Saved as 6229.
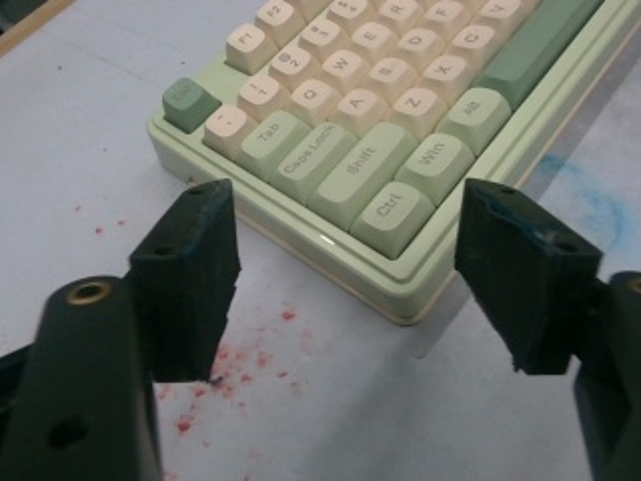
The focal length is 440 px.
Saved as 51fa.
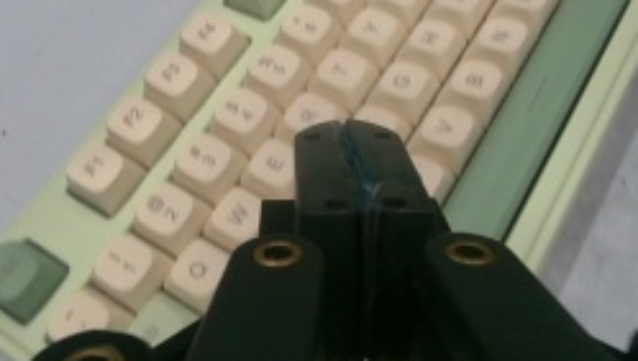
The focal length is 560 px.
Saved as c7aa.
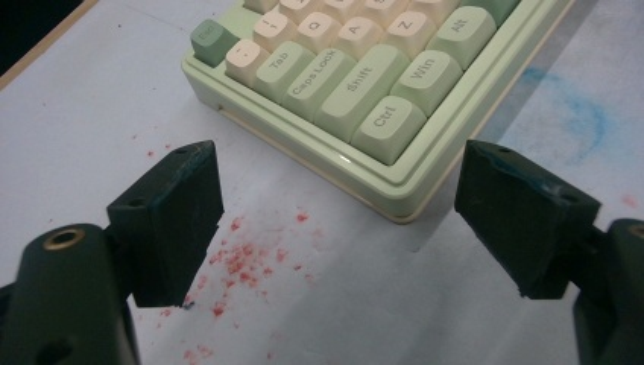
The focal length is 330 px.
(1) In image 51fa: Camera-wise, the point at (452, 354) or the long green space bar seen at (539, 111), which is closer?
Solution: point at (452, 354)
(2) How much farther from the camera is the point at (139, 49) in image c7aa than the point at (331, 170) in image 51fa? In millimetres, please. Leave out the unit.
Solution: 155
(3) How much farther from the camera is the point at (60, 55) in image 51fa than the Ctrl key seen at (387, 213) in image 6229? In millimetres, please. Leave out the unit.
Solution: 114
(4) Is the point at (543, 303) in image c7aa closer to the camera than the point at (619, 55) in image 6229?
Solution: Yes
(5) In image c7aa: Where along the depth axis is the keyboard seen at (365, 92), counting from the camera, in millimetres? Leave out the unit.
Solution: 120
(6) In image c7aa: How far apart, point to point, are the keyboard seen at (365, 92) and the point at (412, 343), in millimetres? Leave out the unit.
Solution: 87
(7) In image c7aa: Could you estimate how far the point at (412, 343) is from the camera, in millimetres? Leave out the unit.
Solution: 106
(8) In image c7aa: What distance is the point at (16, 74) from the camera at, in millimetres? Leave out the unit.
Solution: 342
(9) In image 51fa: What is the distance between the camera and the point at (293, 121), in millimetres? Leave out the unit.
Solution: 169
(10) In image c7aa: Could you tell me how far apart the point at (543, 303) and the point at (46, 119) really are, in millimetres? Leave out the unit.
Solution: 328
